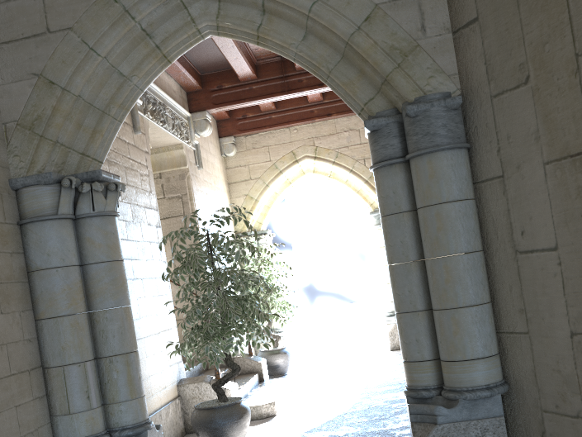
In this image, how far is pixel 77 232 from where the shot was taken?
3586 mm

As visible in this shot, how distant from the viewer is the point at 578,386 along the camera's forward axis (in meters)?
2.88

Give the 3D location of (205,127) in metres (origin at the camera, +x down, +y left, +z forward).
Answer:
(-0.94, 0.89, 7.70)

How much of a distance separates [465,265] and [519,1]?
1.09 metres

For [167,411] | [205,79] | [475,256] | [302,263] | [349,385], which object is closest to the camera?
[475,256]

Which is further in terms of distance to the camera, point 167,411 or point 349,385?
point 349,385

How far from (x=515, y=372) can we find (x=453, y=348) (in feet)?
0.99

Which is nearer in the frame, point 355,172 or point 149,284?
point 149,284

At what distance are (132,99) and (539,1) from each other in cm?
192

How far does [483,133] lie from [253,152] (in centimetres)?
618

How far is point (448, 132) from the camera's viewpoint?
3258mm

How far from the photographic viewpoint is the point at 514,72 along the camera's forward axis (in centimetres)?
306

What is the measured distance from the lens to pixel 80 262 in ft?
11.7

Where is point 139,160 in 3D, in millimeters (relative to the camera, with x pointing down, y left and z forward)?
(-442, 1163, 5662)

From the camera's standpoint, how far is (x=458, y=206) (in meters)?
3.23

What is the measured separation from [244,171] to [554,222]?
6.60m

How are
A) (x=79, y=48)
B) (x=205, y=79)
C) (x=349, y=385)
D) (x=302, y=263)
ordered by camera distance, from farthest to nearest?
1. (x=302, y=263)
2. (x=205, y=79)
3. (x=349, y=385)
4. (x=79, y=48)

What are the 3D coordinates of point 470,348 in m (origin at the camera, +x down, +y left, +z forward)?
(0.57, -0.78, 3.18)

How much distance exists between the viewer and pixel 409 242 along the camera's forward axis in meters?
3.40

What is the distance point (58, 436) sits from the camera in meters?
3.37

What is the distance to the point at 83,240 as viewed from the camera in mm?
3573

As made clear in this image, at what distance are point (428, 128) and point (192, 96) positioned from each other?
15.9 feet

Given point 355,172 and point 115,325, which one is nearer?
point 115,325
